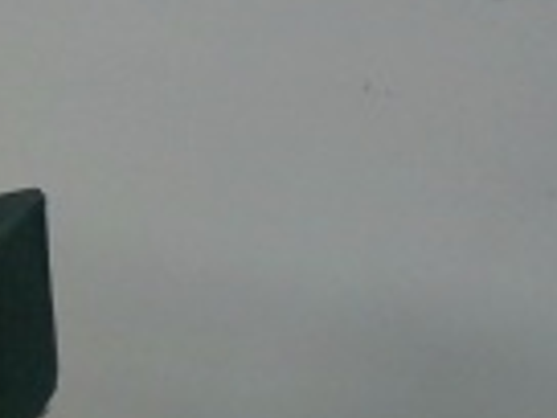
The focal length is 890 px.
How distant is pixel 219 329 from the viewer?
185 mm

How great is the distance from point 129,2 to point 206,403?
0.394 feet

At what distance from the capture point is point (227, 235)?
199 millimetres

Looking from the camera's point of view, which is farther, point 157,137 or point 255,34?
point 255,34

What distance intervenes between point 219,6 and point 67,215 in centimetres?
7.7

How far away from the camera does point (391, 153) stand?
0.213 metres

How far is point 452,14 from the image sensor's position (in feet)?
0.792

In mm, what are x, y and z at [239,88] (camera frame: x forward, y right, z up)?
(225, -10, 31)

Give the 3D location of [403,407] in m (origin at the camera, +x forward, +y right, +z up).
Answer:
(0.175, 0.025, -0.039)

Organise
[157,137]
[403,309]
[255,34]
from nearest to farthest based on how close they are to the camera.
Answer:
[403,309] < [157,137] < [255,34]

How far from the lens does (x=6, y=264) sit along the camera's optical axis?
8.6cm

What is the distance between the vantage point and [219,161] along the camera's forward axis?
0.211 m

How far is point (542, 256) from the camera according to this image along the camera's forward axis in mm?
195

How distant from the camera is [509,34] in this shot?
0.237 metres

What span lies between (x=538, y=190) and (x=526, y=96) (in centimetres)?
3.0

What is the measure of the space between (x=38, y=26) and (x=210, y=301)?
0.320 ft

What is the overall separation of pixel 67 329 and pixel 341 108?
0.085 m

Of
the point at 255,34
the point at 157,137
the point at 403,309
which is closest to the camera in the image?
the point at 403,309

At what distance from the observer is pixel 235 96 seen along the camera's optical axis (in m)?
0.223

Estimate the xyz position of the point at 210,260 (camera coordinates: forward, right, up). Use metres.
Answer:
(0.195, -0.014, -0.011)

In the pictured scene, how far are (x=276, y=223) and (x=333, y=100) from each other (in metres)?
0.040
